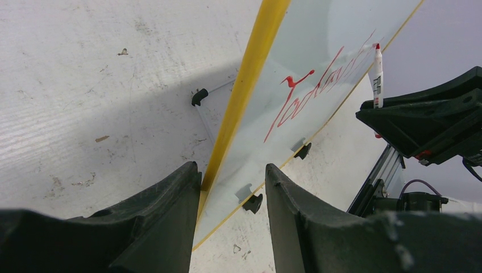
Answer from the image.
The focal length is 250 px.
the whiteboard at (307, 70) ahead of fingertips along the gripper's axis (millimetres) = 32
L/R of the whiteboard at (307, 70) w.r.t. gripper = right
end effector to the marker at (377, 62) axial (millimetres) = 154
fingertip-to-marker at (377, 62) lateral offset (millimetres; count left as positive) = -153
